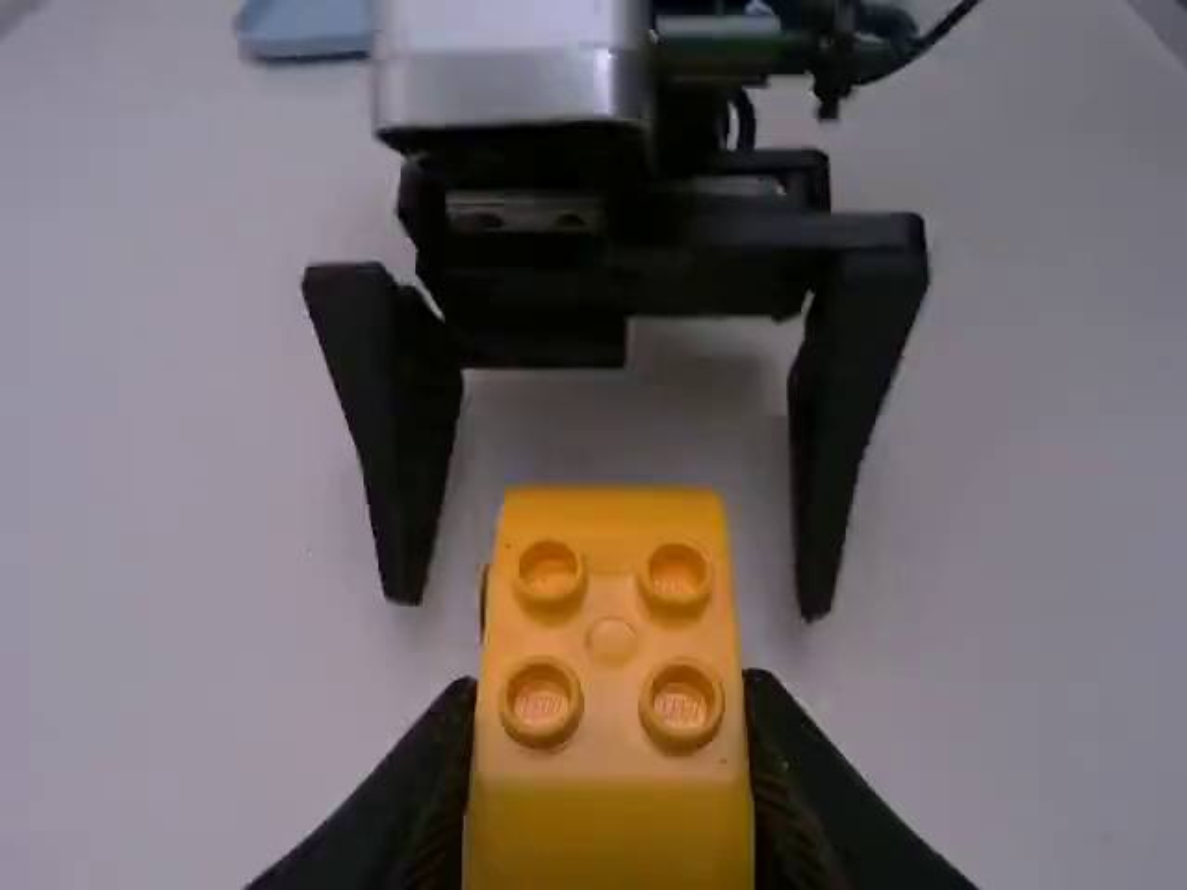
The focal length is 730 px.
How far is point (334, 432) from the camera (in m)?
0.24
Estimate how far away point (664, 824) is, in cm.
7.7
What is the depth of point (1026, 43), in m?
0.37
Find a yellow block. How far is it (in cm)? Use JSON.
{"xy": [612, 816], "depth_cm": 7.7}
